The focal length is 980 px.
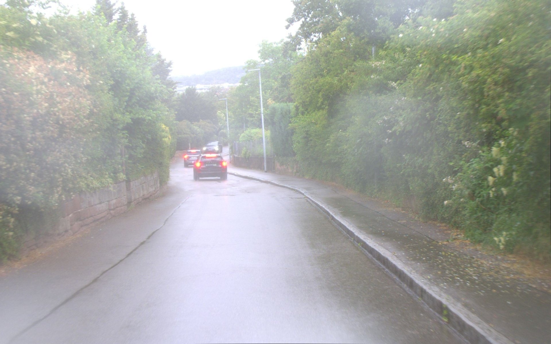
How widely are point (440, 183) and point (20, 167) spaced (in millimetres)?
8215

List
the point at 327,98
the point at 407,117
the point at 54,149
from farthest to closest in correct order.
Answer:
the point at 327,98 → the point at 407,117 → the point at 54,149

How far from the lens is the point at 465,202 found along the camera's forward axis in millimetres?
16068

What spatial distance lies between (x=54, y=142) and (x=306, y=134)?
28.9m

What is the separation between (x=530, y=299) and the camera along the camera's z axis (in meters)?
9.53

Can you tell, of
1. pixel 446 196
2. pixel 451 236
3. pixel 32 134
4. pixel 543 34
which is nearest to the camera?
pixel 543 34

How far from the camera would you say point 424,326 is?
9.04m

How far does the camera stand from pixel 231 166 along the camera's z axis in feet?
175

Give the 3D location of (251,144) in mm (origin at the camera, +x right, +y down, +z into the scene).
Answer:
(-1737, -1836, 75787)

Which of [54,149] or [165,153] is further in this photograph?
[165,153]

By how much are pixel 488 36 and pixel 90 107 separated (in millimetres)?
7802

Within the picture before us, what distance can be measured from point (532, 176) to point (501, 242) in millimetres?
1765

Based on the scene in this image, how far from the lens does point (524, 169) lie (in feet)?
37.7

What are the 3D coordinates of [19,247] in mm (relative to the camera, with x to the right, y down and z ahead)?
(-3561, 1102, 13767)

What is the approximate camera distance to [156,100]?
28.1m

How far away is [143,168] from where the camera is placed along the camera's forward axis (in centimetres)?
2890

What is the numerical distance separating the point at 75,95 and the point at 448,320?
829cm

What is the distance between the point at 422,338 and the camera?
28.2ft

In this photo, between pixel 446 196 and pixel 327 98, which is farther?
pixel 327 98

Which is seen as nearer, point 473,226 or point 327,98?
point 473,226

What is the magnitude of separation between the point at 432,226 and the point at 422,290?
26.9 feet

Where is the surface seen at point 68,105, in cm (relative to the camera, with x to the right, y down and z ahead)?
(-309, -95, 1480)

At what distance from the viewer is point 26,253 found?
46.7 feet
